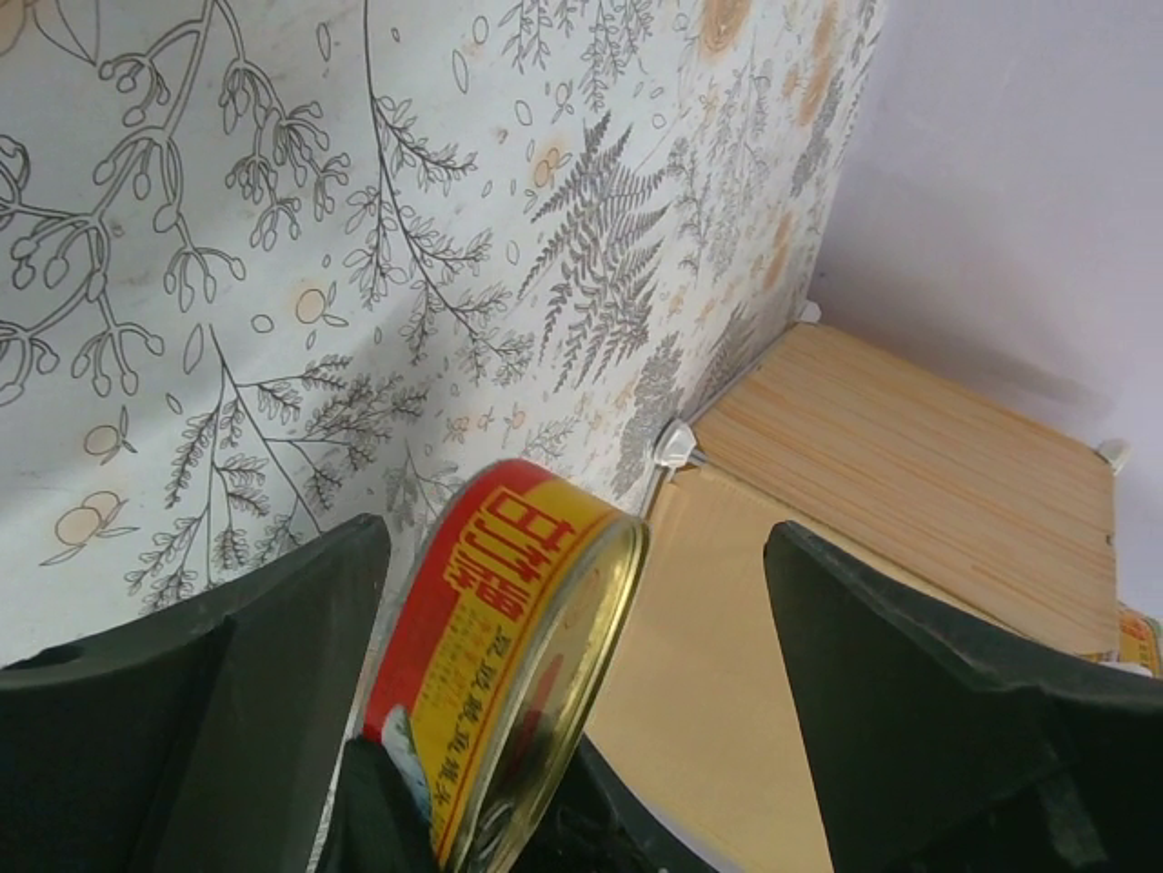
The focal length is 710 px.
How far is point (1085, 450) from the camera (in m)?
0.619
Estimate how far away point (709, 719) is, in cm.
61.0
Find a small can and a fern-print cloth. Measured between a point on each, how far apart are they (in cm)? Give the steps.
Small can: pixel (527, 571), depth ≈ 17.5 cm
Fern-print cloth: pixel (340, 255), depth ≈ 17.2 cm
Offset in the image plane ≈ 9.0 cm
Depth offset = 17.5 - 17.2 = 0.3 cm
Distance = √(offset in the image plane² + depth offset²) = √(9.0² + 0.3²) = 9.0 cm
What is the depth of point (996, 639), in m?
0.086
